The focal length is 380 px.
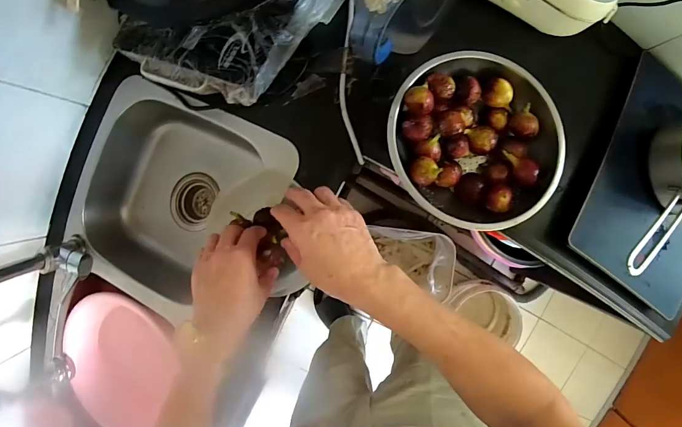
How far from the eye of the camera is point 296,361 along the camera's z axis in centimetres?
123.2

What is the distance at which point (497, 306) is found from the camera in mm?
1327

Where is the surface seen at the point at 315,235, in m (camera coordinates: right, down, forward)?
(-0.026, 0.022, 0.383)

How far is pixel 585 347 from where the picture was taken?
1331mm

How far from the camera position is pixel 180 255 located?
0.679 meters

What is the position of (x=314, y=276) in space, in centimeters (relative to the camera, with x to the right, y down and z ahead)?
(-2.7, 6.2, 37.9)

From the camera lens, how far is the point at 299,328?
1.317 m

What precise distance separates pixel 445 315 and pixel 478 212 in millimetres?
190

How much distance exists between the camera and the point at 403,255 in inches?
49.72

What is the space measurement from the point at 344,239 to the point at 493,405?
22.8cm

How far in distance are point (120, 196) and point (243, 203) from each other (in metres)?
0.336

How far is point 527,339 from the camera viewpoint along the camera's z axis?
132.0 centimetres

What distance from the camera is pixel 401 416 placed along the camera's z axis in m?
0.519

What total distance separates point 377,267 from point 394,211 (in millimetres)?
876

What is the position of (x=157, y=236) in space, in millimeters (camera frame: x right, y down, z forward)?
(-370, 32, 701)

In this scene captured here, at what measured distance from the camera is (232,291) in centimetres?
38.5
